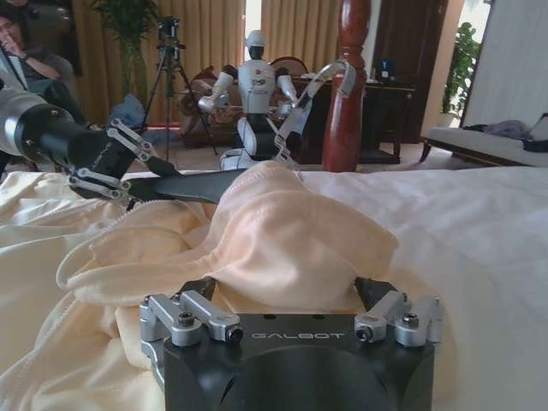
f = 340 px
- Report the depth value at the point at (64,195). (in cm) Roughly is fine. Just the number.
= 48
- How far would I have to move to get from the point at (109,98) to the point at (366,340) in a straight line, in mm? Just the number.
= 4962
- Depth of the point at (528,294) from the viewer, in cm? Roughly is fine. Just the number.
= 34
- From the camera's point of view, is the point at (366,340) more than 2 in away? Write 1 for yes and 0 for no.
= 1
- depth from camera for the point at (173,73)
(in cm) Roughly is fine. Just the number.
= 298
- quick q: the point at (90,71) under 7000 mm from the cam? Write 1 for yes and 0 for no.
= 1
